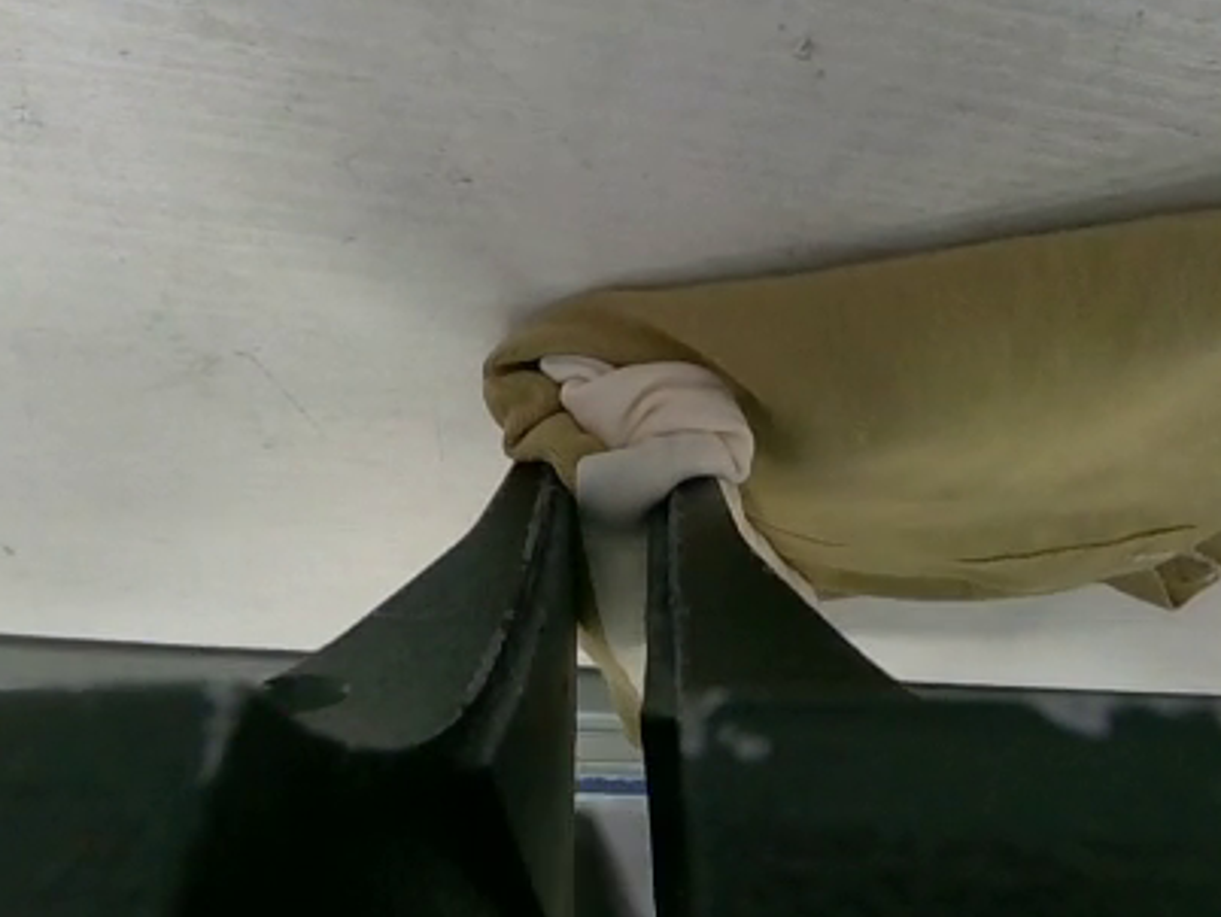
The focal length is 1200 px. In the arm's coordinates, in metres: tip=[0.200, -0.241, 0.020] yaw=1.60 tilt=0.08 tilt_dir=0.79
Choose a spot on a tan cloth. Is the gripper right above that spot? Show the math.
Tan cloth: pixel (1152, 408)
Where the gripper would land: (629, 387)
Error right in the picture ≈ 0.062 m
Error up in the picture ≈ 0.010 m
Picture right, in the arm's axes = (cos(yaw), sin(yaw)) = (cos(1.60), sin(1.60)) = (-0.029, 1.000)
Picture up, in the arm's axes = (-sin(yaw), cos(yaw)) = (-1.000, -0.029)
Move = error right × picture right + error up × picture up = 0.062 × (-0.029, 1.000) + 0.010 × (-1.000, -0.029) = (-0.012, 0.062) m
New position = tip + move = (0.200, -0.241) + (-0.012, 0.062) = (0.188, -0.179) m
Distance to move = √((-0.012)² + 0.062²) = 0.063 m
Lined up (within 0.02 m)? 0.063 ≥ 0.02, so no
